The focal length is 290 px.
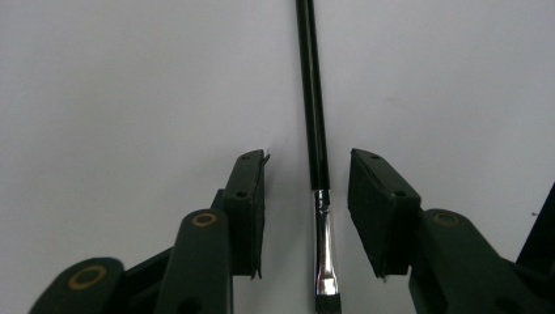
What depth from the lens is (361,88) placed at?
0.393 feet

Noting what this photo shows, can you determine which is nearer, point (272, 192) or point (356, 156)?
point (356, 156)

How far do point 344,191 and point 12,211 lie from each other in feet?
0.458

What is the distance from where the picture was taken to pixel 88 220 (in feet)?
0.388

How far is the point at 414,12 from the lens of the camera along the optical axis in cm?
12.1

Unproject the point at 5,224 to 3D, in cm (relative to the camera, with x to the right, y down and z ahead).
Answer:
(-11.4, 2.8, 11.8)

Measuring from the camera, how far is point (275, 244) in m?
0.117

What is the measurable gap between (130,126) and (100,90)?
21 millimetres

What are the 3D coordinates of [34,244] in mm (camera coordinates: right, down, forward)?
(-102, 36, 118)

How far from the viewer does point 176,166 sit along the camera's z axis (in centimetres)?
11.9

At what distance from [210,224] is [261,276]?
0.195ft

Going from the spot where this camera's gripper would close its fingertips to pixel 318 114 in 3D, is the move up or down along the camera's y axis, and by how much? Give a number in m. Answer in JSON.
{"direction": "up", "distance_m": 0.025}

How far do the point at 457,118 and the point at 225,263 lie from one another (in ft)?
0.367

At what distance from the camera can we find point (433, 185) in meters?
0.117

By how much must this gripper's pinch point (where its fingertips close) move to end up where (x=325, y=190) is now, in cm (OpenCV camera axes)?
(1.0, 0.6, 0.2)

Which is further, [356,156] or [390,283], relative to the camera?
[390,283]

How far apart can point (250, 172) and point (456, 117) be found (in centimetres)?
9.2

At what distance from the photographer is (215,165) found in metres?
0.119

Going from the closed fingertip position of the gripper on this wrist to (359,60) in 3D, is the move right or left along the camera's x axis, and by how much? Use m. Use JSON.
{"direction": "right", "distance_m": 0.025}

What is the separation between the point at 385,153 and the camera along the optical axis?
118 mm

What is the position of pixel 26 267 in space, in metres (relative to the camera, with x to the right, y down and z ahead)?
(-0.104, 0.046, 0.117)

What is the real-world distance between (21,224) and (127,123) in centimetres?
6.1

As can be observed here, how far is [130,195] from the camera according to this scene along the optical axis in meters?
0.119

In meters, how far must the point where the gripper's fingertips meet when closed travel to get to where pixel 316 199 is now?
0.012

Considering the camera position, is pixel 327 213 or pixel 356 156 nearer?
pixel 356 156
